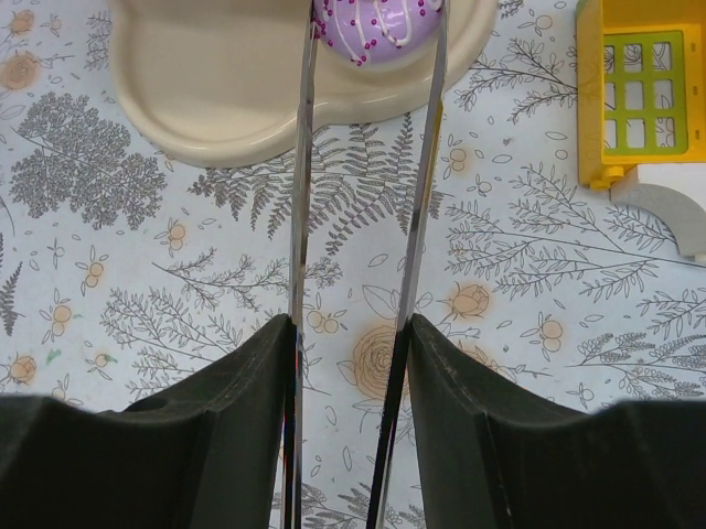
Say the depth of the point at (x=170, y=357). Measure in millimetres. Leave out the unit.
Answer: 263
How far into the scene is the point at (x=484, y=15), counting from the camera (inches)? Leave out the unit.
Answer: 9.6
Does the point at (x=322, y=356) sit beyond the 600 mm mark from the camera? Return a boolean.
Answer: False
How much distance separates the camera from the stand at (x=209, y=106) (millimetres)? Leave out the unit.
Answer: 275
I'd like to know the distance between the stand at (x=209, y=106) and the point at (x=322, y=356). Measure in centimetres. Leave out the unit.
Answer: 17.3
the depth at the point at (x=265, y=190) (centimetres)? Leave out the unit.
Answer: 26.7
